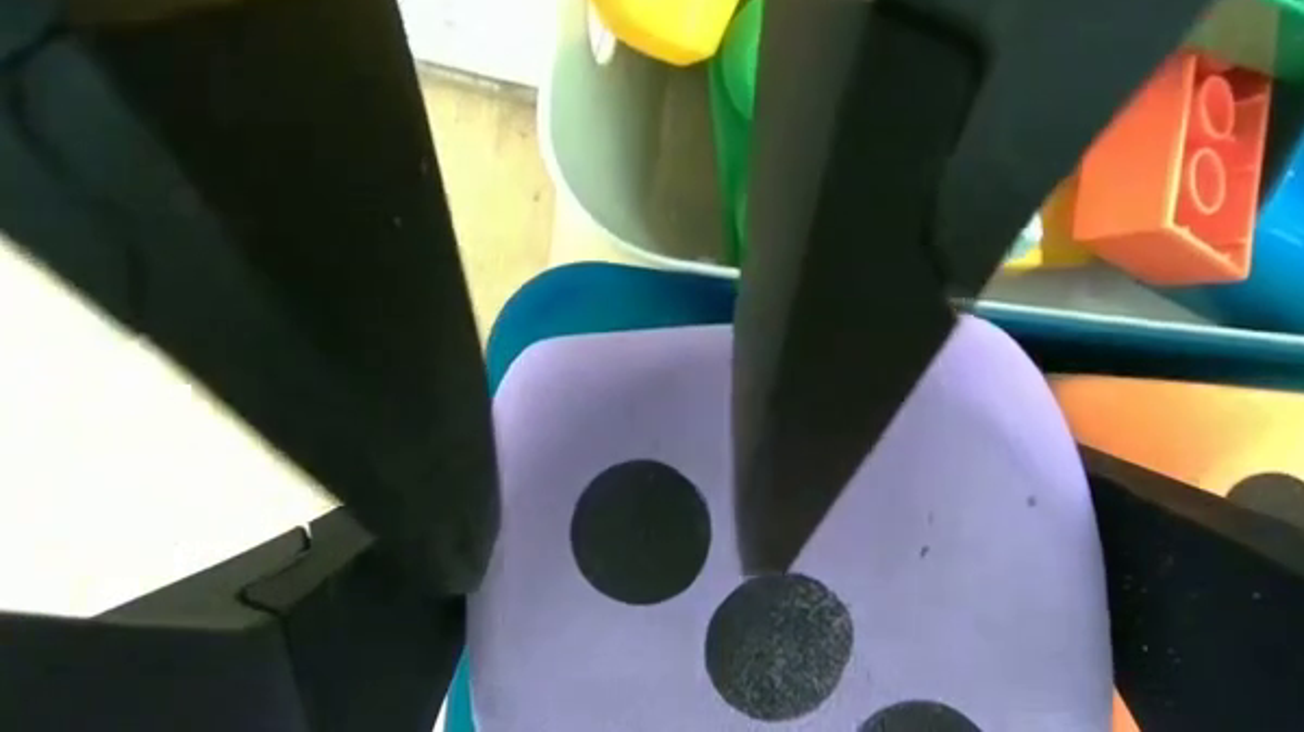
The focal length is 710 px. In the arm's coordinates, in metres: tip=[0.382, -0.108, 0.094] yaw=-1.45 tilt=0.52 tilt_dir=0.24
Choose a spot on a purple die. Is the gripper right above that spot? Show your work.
Purple die: pixel (916, 546)
Spot straight below the gripper: (767, 465)
Gap right in the picture ≈ 0.015 m
Gap up in the picture ≈ -0.008 m
Picture right, in the arm's axes = (cos(yaw), sin(yaw)) = (cos(-1.45), sin(-1.45)) = (0.121, -0.993)
Picture up, in the arm's axes = (-sin(yaw), cos(yaw)) = (0.993, 0.121)
Move = gap right × picture right + gap up × picture up = 0.015 × (0.121, -0.993) + (-0.008) × (0.993, 0.121) = (-0.006, -0.016) m
Target = tip + move = (0.382, -0.108) + (-0.006, -0.016) = (0.376, -0.124) m
Length of the move = √((-0.006)² + (-0.016)²) = 0.017 m
Lined up (within 0.02 m)? 0.017 < 0.02, so yes
